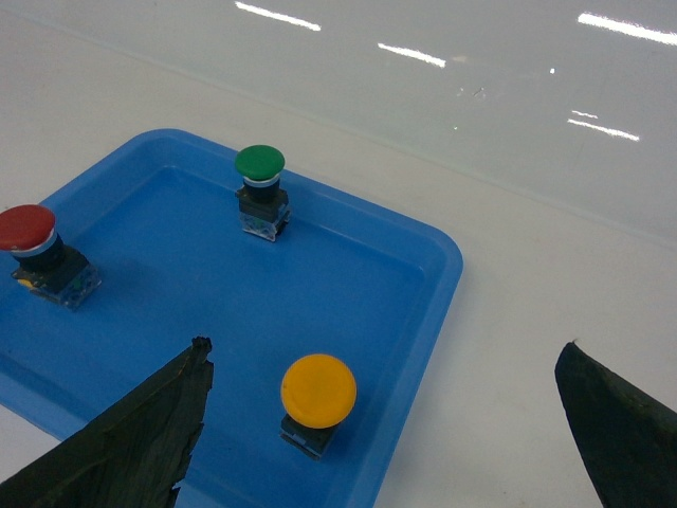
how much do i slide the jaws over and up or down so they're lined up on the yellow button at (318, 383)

24mm left; 91mm down

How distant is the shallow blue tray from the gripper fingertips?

250mm

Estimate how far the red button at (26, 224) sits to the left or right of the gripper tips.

210mm left

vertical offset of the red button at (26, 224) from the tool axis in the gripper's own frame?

40mm down

